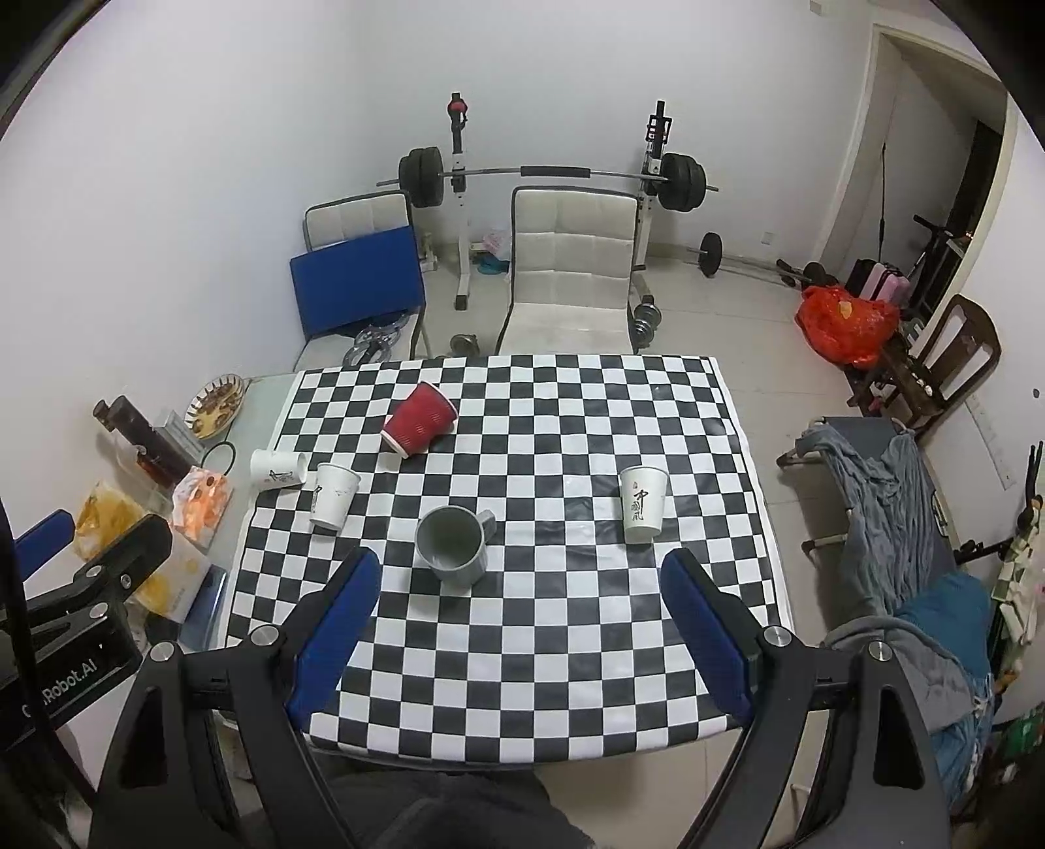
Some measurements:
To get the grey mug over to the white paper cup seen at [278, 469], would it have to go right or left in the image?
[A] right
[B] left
[B] left
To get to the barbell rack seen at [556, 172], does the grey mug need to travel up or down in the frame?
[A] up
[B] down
[A] up
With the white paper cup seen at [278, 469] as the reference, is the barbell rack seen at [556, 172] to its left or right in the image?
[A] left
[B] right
[B] right
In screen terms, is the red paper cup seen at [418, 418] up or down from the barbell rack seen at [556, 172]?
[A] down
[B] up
[A] down
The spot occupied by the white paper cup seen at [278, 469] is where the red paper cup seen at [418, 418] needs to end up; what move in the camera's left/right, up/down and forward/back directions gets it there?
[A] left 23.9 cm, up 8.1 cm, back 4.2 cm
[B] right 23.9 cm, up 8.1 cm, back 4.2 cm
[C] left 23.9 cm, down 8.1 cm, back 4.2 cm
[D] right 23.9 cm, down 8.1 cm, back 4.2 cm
[C] left 23.9 cm, down 8.1 cm, back 4.2 cm
